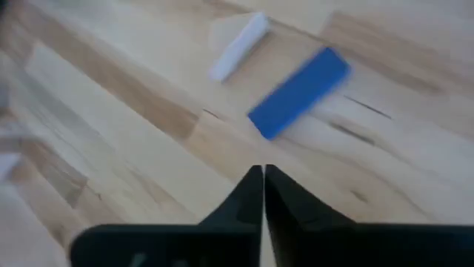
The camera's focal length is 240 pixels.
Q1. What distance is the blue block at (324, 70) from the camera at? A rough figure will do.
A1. Roughly 16 centimeters.

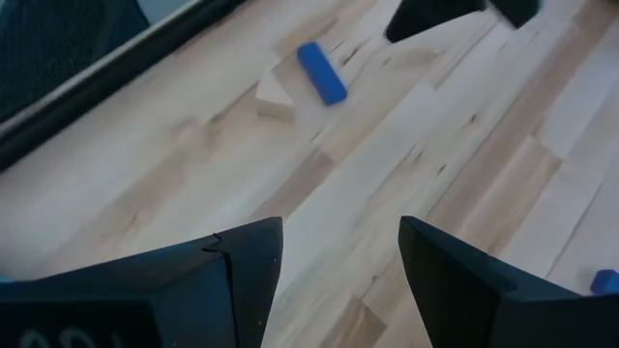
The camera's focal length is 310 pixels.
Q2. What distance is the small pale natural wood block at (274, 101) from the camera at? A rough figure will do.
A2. Roughly 31 centimeters.

